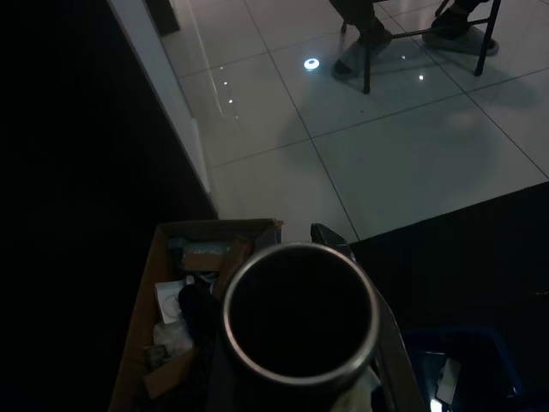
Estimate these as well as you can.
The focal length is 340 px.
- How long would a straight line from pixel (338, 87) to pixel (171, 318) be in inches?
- Approximately 29.4 in.
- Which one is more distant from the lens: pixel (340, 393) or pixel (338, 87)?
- Pixel (338, 87).
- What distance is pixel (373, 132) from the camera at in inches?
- Approximately 34.8 in.
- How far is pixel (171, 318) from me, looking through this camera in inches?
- Approximately 20.7 in.
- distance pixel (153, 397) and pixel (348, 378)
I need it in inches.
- Approximately 18.8 in.
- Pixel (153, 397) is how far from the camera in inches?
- Approximately 17.7 in.
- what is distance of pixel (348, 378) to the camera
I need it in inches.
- Approximately 2.4 in.
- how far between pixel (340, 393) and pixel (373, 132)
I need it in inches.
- Approximately 34.9 in.
